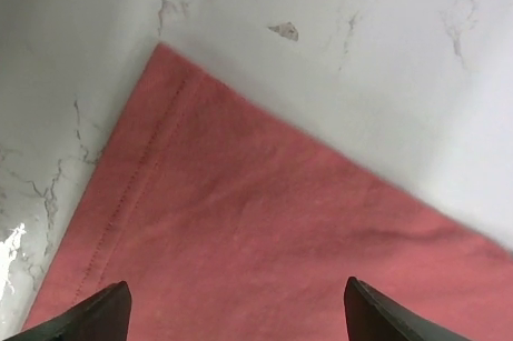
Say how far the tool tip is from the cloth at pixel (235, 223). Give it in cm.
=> 4.2 cm
